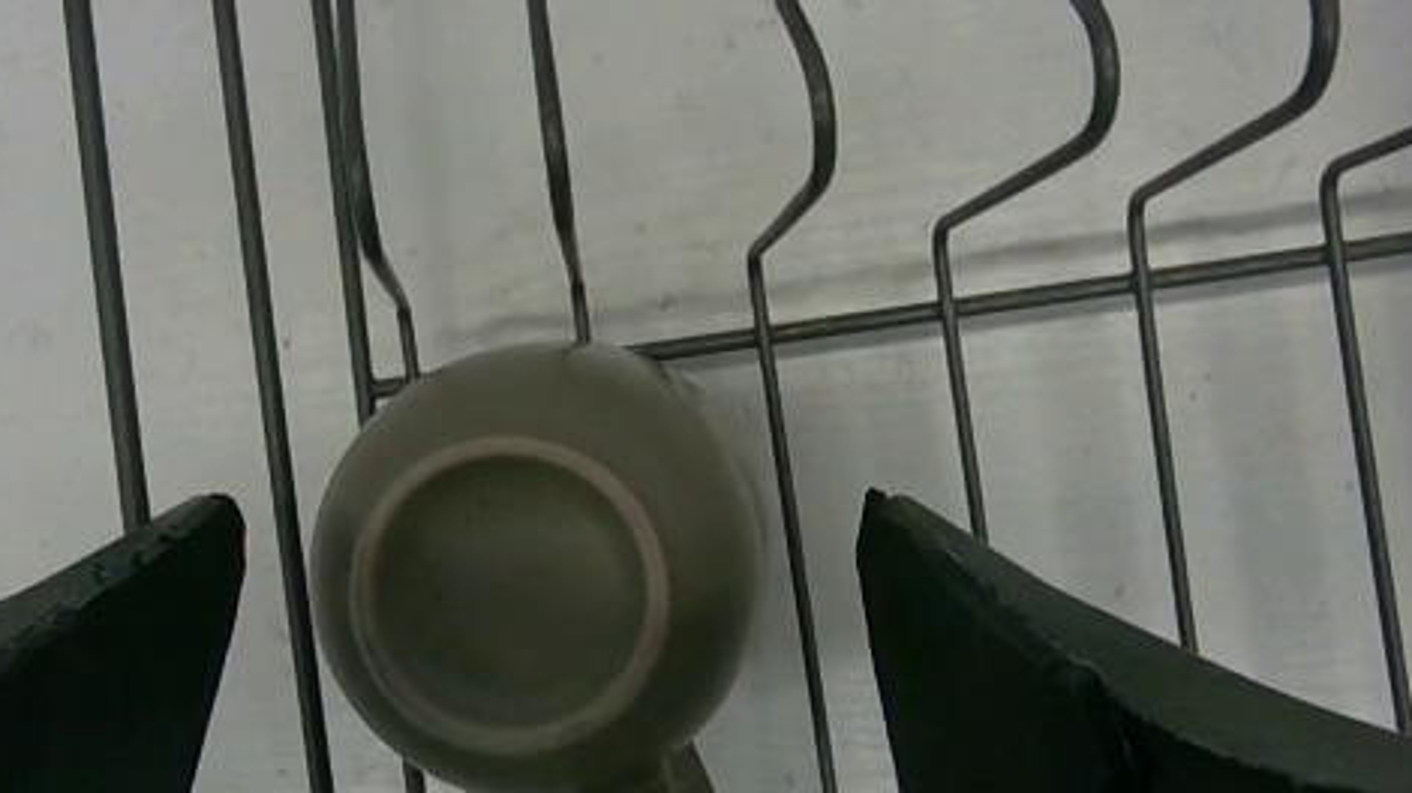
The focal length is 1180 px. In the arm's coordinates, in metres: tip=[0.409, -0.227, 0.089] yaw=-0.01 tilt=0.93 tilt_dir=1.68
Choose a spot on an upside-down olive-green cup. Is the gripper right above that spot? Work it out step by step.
Upside-down olive-green cup: at (533, 611)
Going straight down, the gripper lands at: (540, 587)
Error right in the image ≈ 0.000 m
Error up in the image ≈ -0.003 m
Image right, in the arm's axes = (cos(yaw), sin(yaw)) = (cos(-0.01), sin(-0.01)) = (1.000, -0.010)
Image up, in the arm's axes = (-sin(yaw), cos(yaw)) = (0.010, 1.000)
Move = error right · image right + error up · image up = 0.000 · (1.000, -0.010) + (-0.003) · (0.010, 1.000) = (0.000, -0.003) m
Goal = tip + move = (0.409, -0.227) + (0.000, -0.003) = (0.409, -0.230) m
Distance to move = √(0.000² + (-0.003)²) = 0.003 m
Lined up (within 0.02 m)? 0.003 < 0.02, so yes
